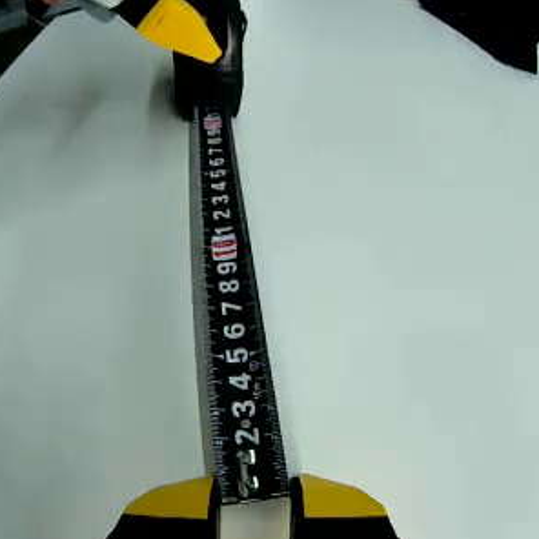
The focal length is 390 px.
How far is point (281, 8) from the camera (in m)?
0.395
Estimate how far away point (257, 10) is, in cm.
38.8
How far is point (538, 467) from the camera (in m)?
0.117
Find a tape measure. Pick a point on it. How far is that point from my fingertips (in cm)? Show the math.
Where the fingertips would meet: at (266, 466), depth ≈ 12.5 cm
Tape measure: at (248, 465), depth ≈ 11.5 cm
Forward = object depth - fingertip depth = 11.5 - 12.5 = -1.0 cm
Right of the fingertips ≈ -0.6 cm
Down from the fingertips ≈ -0.6 cm
Straight-line distance = √(forward² + right² + down²) = √((-1.0)² + (-0.6)² + (-0.6)²) = 1.3 cm
